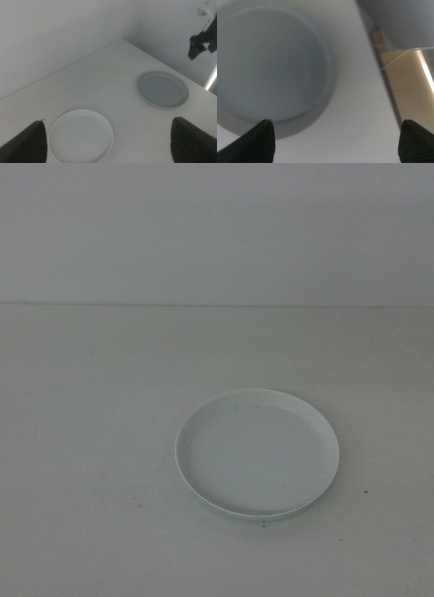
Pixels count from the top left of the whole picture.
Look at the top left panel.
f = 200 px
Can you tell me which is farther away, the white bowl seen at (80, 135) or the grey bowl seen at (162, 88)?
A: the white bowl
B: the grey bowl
B: the grey bowl
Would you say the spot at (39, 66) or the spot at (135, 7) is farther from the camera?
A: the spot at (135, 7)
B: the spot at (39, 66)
A: the spot at (135, 7)
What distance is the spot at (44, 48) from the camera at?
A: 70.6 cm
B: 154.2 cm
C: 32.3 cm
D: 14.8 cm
A: 70.6 cm
